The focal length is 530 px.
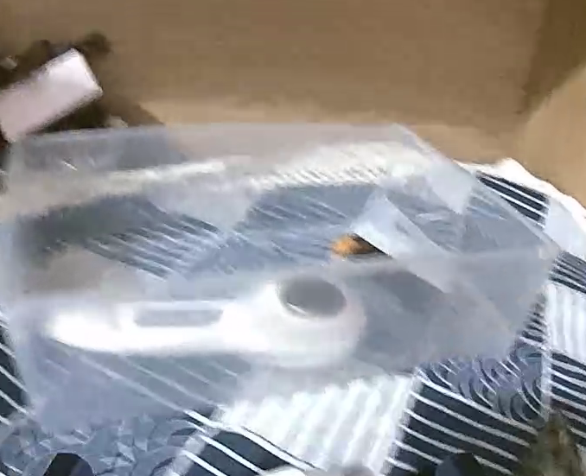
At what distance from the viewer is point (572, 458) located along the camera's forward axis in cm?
19.5

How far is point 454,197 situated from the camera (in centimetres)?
31.8

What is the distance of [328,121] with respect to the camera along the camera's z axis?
1.585 feet

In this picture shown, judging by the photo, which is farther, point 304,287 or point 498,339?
point 498,339

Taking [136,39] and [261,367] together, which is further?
[136,39]

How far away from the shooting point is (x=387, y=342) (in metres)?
0.24

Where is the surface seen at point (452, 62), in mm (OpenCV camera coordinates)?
(155, -175, 486)

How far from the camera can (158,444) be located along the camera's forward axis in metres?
0.20

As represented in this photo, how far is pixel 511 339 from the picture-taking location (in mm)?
274

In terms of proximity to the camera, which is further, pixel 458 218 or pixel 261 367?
pixel 458 218

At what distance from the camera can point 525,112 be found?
20.84 inches

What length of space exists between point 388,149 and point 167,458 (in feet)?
0.85

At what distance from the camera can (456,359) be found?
0.27 metres

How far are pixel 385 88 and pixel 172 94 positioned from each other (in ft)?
0.64

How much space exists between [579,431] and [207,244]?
246 mm

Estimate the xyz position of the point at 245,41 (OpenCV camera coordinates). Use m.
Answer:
(-0.037, -0.165, 0.420)

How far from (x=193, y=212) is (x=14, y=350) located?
21.1 cm
